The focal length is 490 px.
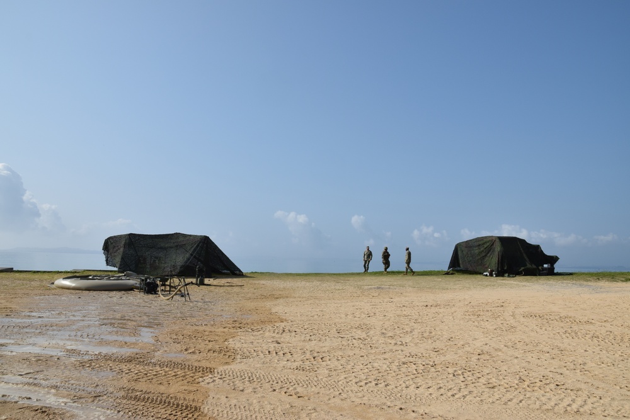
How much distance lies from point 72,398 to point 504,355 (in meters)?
6.34

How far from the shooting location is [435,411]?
5.57m

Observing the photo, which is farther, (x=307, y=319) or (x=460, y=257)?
(x=460, y=257)

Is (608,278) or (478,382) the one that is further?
(608,278)

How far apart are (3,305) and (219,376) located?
9.35 meters

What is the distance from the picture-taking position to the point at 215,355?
7789 millimetres

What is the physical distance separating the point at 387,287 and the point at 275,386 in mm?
14396

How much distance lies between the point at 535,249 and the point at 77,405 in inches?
1131

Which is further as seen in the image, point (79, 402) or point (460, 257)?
point (460, 257)

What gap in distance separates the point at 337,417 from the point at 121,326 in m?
6.48

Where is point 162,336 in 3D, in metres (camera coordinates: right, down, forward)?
(-2.85, 2.36, 9.21)

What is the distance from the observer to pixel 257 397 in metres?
5.85

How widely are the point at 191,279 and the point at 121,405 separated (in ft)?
64.3

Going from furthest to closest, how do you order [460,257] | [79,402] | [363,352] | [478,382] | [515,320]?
[460,257] → [515,320] → [363,352] → [478,382] → [79,402]

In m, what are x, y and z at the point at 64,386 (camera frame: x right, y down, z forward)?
(-3.04, 2.15, 5.98)

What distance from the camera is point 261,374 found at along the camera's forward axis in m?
6.77

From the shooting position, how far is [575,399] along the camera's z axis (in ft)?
19.8

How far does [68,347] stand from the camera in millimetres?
8000

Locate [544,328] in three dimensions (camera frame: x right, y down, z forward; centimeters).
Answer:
(471, 243, 1014)

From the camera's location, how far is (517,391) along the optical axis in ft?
20.7

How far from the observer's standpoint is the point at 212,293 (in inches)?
712

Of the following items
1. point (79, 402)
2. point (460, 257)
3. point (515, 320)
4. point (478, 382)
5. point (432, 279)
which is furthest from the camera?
point (460, 257)

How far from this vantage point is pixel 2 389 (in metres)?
5.81
